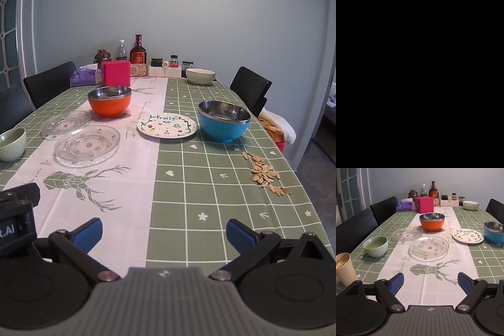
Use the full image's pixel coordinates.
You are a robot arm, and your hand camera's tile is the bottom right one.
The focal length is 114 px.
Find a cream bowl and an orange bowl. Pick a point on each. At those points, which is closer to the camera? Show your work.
Cream bowl: at (470, 205), depth: about 87.7 cm
Orange bowl: at (432, 221), depth: about 51.1 cm
Depths: 51.1 < 87.7
Answer: orange bowl
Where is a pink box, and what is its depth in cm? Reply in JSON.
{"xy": [424, 206], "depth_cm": 83.2}
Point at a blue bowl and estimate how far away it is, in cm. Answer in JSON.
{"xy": [496, 232], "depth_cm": 40.6}
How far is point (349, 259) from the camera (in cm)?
24.6
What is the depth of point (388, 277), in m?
0.31
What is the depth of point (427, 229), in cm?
55.8
